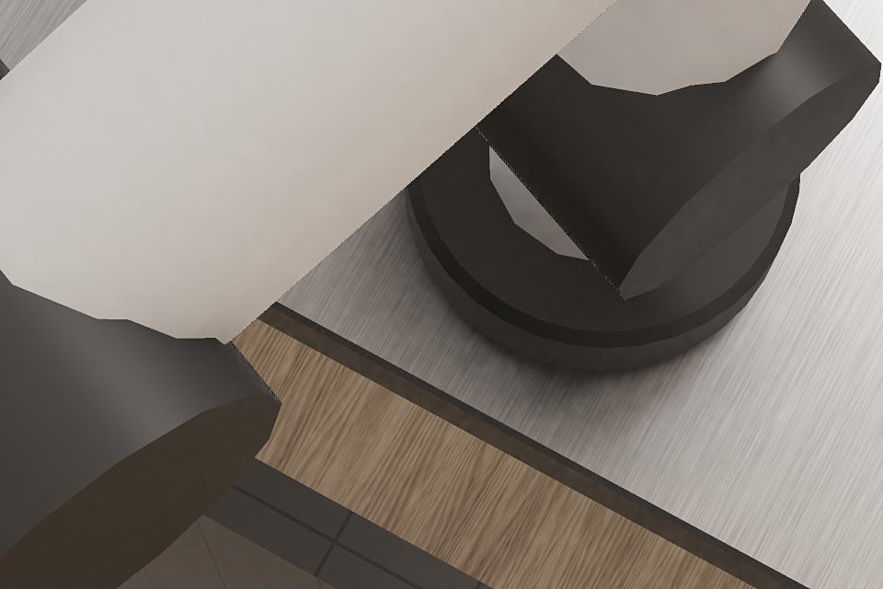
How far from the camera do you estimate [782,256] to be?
0.764 m

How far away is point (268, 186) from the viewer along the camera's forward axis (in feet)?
1.515

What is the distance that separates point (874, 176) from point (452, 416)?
15.9 cm

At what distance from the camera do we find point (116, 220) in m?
0.460

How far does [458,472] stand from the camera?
1.437 m

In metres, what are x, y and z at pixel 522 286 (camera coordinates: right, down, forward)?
(0.025, -0.002, 0.723)

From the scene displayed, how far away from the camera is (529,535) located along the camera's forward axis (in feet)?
4.681

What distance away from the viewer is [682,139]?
23.75 inches

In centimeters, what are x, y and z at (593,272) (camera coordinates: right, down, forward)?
(4.7, -0.7, 72.5)

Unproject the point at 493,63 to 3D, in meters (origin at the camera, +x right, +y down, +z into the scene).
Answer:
(0.010, -0.045, 0.465)

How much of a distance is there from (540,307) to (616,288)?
0.266 ft

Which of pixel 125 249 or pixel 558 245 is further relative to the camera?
pixel 558 245

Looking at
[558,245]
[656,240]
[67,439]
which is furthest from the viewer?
[558,245]

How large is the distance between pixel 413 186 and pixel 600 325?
0.073 meters

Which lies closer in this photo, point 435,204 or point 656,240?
point 656,240

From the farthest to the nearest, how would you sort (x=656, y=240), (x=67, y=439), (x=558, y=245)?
(x=558, y=245) > (x=656, y=240) > (x=67, y=439)

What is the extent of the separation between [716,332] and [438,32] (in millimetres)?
316

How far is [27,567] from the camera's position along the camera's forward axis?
18.40 inches

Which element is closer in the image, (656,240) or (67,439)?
(67,439)

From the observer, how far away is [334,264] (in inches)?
29.95

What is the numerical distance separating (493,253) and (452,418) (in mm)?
68

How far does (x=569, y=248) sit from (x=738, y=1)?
166 mm

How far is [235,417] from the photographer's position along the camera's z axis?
485 mm
